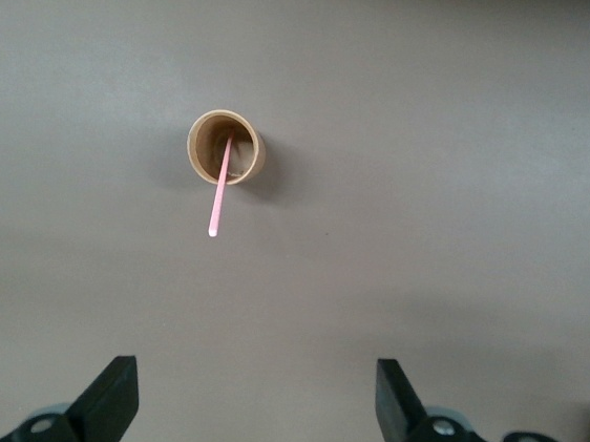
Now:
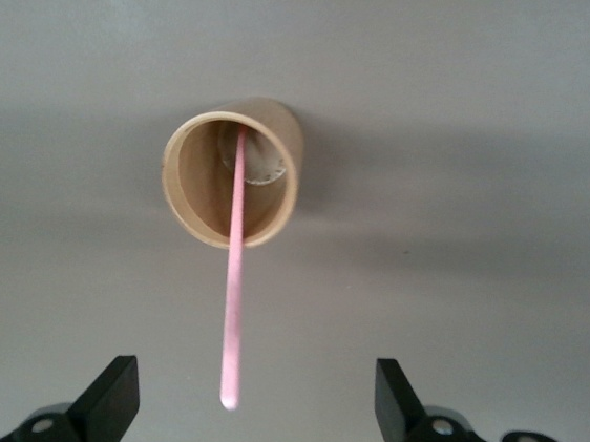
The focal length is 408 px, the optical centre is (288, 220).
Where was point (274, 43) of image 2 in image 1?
[254, 96]
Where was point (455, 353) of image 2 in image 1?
[358, 314]
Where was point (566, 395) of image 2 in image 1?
[436, 355]
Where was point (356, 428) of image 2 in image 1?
[286, 378]
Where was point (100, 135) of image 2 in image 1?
[139, 138]
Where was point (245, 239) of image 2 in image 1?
[226, 183]
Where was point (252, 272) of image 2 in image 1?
[223, 240]
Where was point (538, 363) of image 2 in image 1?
[415, 327]
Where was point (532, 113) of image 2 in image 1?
[400, 151]
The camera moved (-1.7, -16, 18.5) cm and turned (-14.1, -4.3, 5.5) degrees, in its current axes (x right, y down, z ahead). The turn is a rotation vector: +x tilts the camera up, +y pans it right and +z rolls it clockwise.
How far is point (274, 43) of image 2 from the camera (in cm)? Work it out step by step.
Same point in image 1: (254, 96)
Lens distortion: small
Without the rotation = (254, 96) rotated by (14.1, 4.3, -5.5) degrees = (264, -21)
Parallax in y = -21 - 43 = -64 px
Pixels from centre = -21 - 220 = -241 px
Depth = (focal length * move down - pixels from centre * move ahead) / parallax = (408 * (-16) - (-241) * 18.5) / (-64) = (-6528 - (-4458.5)) / (-64) = -2069.5 / (-64) = 32.3 cm
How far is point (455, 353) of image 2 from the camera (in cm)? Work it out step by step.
Same point in image 1: (358, 314)
Lens distortion: small
Without the rotation = (358, 314) rotated by (14.1, 4.3, -5.5) degrees = (392, 204)
Parallax in y = 204 - 353 = -149 px
Pixels from centre = 204 - 220 = -16 px
Depth = (focal length * move down - pixels from centre * move ahead) / parallax = (408 * (-16) - (-16) * 18.5) / (-149) = (-6528 - (-296)) / (-149) = -6232 / (-149) = 41.8 cm
